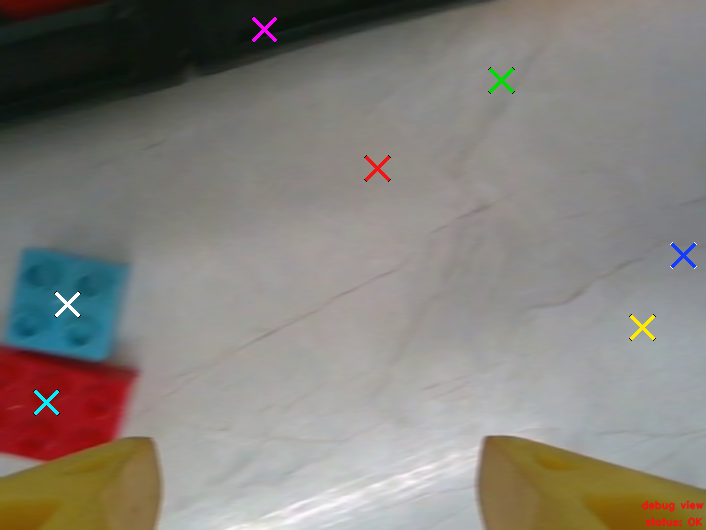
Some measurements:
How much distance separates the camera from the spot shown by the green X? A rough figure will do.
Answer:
22 cm.
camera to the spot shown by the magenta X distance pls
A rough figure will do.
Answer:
16 cm.
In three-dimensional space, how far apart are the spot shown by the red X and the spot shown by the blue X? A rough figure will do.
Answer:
14 cm.
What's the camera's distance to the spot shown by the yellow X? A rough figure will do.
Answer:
23 cm.
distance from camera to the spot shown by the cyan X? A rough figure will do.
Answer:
16 cm.
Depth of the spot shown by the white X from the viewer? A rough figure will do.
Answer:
17 cm.
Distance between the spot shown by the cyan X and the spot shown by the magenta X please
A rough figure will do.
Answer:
14 cm.
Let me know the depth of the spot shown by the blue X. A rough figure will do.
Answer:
24 cm.
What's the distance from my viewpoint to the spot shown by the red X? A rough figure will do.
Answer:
21 cm.
